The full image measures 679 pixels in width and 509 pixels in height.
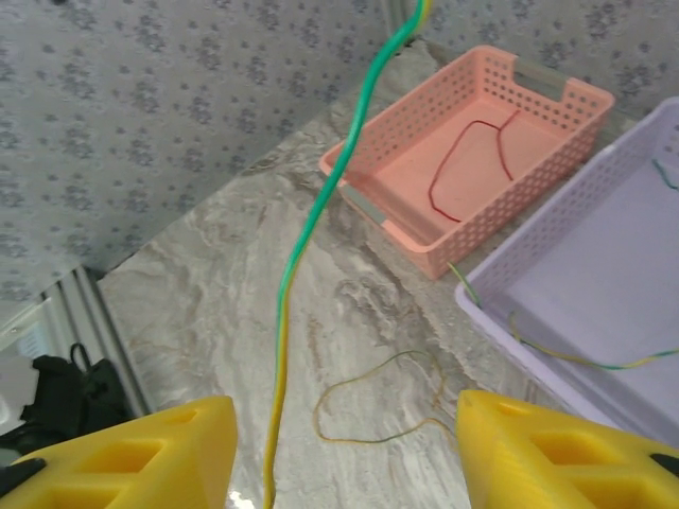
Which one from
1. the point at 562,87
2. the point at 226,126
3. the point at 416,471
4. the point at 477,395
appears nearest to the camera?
the point at 477,395

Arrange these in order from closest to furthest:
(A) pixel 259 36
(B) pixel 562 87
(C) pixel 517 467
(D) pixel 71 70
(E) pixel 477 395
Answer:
(C) pixel 517 467
(E) pixel 477 395
(B) pixel 562 87
(D) pixel 71 70
(A) pixel 259 36

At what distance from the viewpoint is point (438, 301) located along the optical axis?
47.6 cm

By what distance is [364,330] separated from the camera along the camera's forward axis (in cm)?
48.3

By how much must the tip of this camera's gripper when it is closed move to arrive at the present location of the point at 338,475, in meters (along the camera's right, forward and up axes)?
(-0.003, 0.313, -0.182)

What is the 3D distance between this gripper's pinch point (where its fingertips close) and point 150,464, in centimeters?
4.3

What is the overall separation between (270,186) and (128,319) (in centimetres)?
28.9

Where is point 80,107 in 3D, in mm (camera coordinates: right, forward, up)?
(-357, 562, 202)

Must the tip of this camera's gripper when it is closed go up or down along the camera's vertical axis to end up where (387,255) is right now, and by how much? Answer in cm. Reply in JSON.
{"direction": "up", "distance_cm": 3.5}

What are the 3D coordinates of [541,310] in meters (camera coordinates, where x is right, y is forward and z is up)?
(0.212, 0.435, -0.058)

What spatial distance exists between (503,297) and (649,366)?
142mm

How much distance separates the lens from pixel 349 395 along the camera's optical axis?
44.6 centimetres

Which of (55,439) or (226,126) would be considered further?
(226,126)

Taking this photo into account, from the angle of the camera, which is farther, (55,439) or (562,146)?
(562,146)

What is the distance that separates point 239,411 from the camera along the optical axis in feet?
1.546

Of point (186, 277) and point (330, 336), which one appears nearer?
point (330, 336)

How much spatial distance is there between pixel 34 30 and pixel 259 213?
1.141 ft

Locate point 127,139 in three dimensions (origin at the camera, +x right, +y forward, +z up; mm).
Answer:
(-324, 625, 176)

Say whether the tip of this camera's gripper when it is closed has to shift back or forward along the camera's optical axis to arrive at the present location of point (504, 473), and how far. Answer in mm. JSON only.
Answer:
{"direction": "back", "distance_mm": 27}

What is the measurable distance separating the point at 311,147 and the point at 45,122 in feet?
1.224

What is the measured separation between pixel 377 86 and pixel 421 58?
0.098m

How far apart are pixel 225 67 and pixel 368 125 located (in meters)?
0.274

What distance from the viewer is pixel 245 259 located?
23.38 inches

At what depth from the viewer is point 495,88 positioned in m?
0.594

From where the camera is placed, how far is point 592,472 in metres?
0.059

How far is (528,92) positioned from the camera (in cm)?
54.8

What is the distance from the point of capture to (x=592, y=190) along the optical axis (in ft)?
1.476
